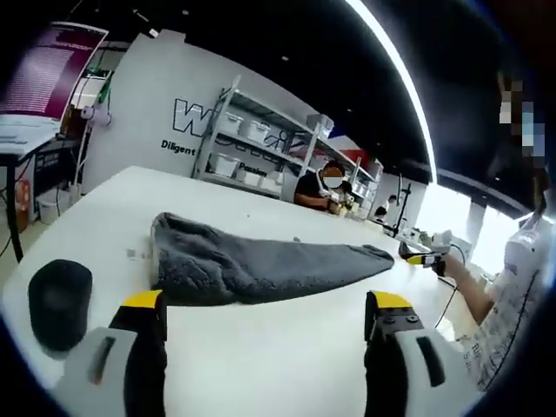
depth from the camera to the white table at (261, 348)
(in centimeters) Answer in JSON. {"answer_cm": 13.4}
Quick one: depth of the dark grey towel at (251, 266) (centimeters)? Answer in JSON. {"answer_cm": 24.9}
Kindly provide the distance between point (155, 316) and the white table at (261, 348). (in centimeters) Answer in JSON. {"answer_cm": 10.9}
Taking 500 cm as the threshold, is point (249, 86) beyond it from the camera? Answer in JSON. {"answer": false}
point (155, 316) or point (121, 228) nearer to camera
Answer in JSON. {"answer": "point (155, 316)"}
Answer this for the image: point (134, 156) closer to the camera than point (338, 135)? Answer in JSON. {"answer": true}
